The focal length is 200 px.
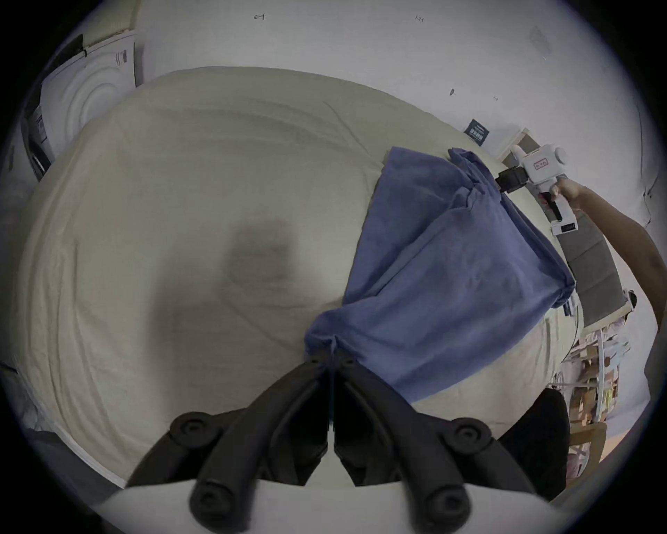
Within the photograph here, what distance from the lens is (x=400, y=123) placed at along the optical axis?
15.38 inches

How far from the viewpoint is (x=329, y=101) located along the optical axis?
33.8cm

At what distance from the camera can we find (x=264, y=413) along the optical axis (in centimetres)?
5.4

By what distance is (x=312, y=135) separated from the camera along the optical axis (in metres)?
0.231

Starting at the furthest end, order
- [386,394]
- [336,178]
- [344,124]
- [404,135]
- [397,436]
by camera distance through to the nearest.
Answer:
[404,135], [344,124], [336,178], [386,394], [397,436]

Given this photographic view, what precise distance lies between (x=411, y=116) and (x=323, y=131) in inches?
18.91

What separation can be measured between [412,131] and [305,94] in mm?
269

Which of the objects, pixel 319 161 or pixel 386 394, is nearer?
pixel 386 394

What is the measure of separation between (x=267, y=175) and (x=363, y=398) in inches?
7.96

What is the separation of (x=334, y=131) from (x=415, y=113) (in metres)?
0.575

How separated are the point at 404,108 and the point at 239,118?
63.9cm

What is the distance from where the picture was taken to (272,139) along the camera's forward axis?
8.09 inches

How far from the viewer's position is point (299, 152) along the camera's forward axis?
206mm

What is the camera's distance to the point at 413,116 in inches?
19.79

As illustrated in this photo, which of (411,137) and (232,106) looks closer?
(232,106)

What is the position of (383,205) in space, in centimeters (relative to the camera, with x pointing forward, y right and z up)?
(21.1, 5.5, 7.0)

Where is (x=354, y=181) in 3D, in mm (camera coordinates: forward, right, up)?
(210, 23, 98)

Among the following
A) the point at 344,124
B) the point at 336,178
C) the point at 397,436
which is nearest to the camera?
the point at 397,436

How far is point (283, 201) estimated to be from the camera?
0.574ft

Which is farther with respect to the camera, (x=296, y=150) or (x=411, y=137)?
(x=411, y=137)

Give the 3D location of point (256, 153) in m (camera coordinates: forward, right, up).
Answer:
(0.188, -0.087, 0.129)

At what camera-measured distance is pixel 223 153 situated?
0.581ft

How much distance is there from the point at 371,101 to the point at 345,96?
0.098 metres
